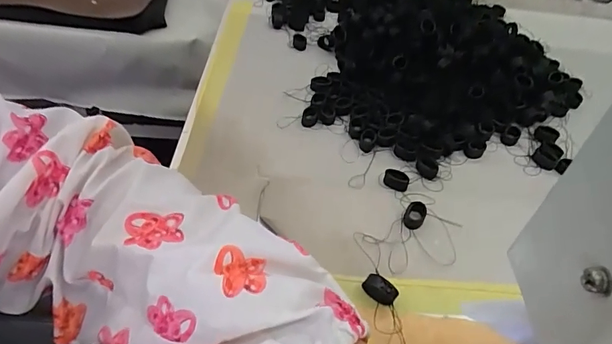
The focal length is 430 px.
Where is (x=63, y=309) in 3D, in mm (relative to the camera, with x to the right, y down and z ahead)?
(-136, 77, 242)

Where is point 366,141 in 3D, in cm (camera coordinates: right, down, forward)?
(5.4, -2.7, 38.1)

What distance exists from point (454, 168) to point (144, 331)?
0.911 feet

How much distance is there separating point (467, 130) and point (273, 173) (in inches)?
7.44

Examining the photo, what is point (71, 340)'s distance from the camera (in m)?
0.24

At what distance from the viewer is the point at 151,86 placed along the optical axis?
27.14 inches

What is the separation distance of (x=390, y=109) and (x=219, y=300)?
0.27 metres

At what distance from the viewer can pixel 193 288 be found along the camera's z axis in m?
0.20

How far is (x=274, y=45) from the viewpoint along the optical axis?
18.97 inches

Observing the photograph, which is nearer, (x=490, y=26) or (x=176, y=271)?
(x=176, y=271)

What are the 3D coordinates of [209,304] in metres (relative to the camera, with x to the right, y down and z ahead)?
(-0.043, 0.059, 0.192)

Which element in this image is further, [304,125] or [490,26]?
[490,26]

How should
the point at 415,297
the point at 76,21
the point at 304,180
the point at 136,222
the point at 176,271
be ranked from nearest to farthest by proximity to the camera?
1. the point at 176,271
2. the point at 136,222
3. the point at 415,297
4. the point at 304,180
5. the point at 76,21

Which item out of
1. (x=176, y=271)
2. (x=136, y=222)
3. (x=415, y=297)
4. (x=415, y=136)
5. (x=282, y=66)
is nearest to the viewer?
(x=176, y=271)

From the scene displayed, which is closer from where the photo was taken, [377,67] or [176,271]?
[176,271]

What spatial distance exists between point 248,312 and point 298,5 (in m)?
0.44

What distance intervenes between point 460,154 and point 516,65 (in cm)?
14.8

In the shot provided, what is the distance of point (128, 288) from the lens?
0.700 feet

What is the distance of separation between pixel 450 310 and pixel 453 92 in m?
0.23

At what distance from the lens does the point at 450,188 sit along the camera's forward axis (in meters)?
0.35

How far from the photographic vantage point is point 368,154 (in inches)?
14.60

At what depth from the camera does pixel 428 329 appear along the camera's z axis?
0.875ft

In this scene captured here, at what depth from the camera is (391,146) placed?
0.38 metres
